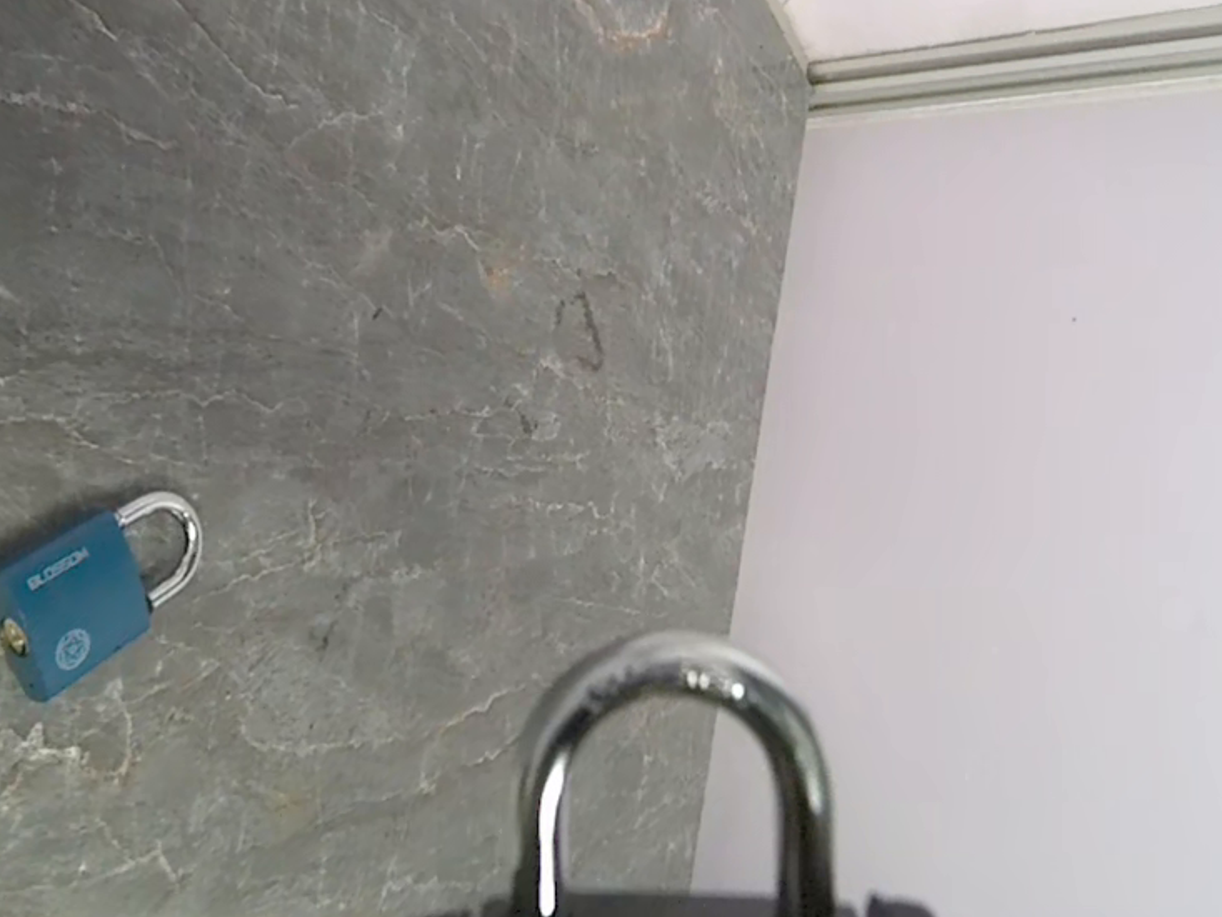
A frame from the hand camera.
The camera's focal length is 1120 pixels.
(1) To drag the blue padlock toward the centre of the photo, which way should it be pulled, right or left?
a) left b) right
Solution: b
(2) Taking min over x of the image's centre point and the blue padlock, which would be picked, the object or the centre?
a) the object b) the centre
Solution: a
